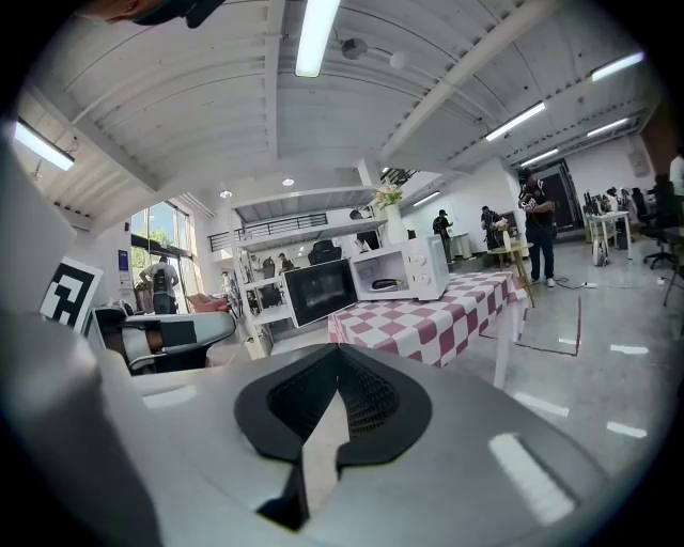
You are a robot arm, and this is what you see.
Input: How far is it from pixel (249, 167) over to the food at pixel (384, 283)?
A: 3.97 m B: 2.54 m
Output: B
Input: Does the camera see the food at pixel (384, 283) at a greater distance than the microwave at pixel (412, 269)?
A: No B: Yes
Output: B
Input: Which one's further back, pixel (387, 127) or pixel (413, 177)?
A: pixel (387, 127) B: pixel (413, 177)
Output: B
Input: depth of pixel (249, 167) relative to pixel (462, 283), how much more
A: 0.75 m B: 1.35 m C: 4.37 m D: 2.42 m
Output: B
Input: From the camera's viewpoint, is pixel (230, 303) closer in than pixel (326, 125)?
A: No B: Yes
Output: A
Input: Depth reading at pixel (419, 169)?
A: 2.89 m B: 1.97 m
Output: A
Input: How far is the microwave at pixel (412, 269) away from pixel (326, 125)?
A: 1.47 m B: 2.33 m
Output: B
